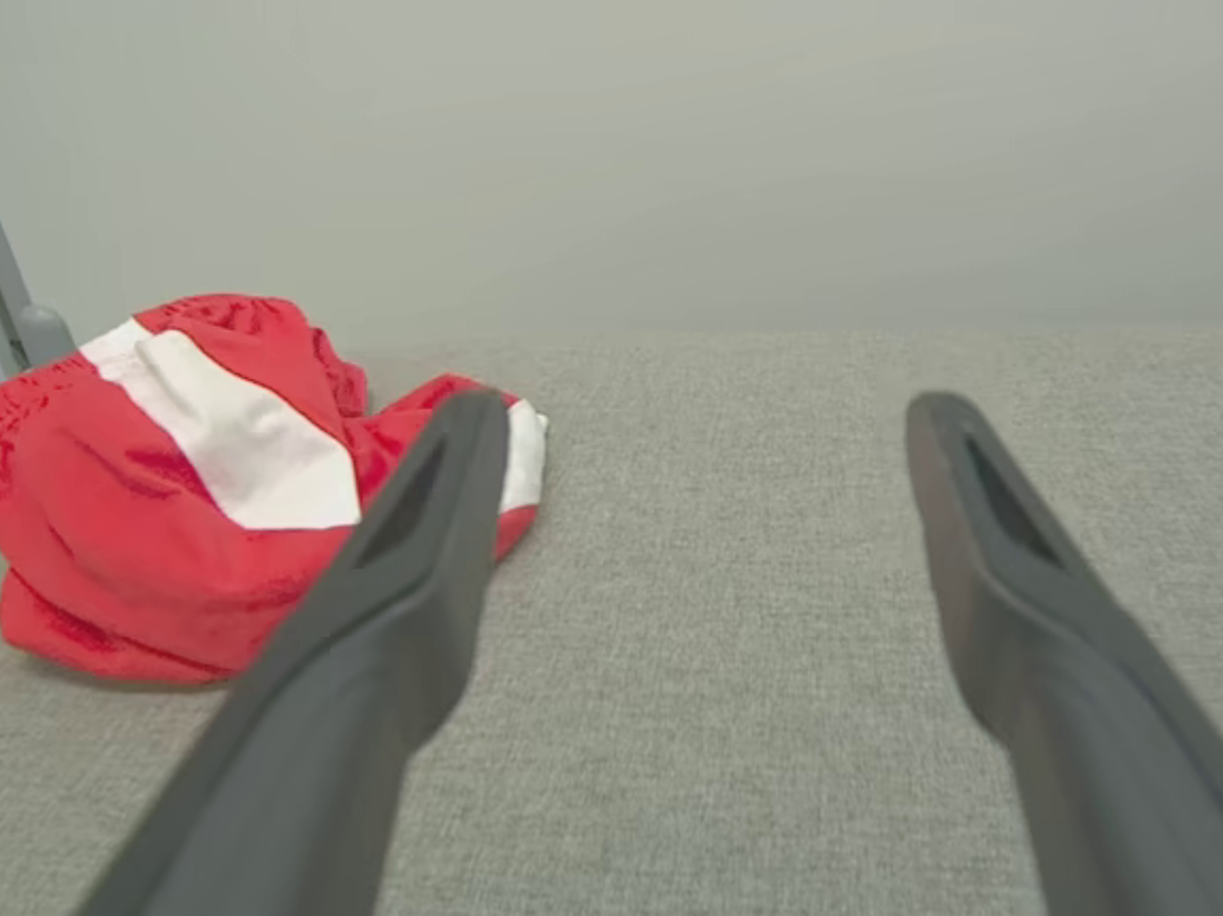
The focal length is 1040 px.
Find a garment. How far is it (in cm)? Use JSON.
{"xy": [186, 452], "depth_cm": 29.1}
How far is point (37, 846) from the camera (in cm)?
23.8
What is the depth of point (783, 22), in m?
0.659
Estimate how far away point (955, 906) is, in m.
0.205
